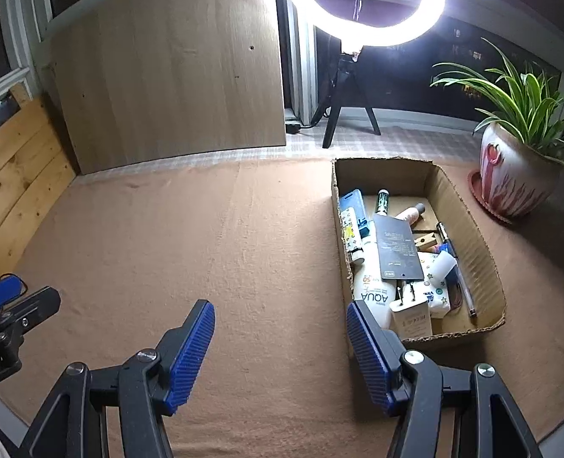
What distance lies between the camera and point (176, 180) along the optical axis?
462 mm

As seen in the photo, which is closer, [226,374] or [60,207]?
[226,374]

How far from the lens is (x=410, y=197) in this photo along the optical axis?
14.77 inches

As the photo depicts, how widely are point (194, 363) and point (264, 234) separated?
0.279m

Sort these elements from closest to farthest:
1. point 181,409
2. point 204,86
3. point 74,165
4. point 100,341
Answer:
point 181,409, point 100,341, point 204,86, point 74,165

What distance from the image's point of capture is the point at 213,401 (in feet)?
0.690

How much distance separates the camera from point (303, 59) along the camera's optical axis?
0.461 m

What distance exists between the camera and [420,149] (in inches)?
19.32

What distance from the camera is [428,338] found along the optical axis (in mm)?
176

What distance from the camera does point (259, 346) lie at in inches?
9.85

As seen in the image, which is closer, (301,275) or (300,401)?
(300,401)

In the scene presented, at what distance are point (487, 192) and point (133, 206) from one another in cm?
62.8

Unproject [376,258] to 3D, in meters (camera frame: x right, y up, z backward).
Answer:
(0.103, -0.032, -0.270)

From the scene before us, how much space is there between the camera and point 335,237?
1.118ft

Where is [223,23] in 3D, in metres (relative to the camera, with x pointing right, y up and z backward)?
(-0.107, 0.379, -0.365)

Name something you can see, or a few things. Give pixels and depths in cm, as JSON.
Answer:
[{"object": "cardboard box", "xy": [478, 256], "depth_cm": 24.3}]

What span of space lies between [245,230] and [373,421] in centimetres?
28.4

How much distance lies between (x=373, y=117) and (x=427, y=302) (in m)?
0.435
